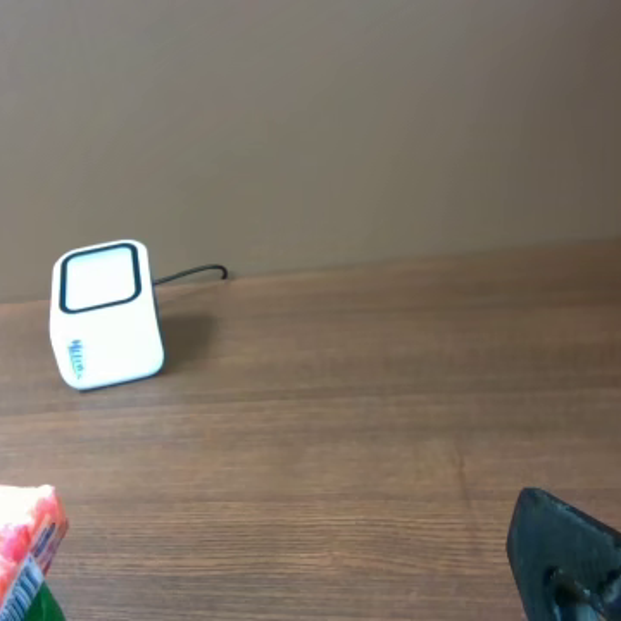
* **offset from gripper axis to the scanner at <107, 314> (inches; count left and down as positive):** 4.4, 4.9
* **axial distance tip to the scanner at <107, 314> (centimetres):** 34.7
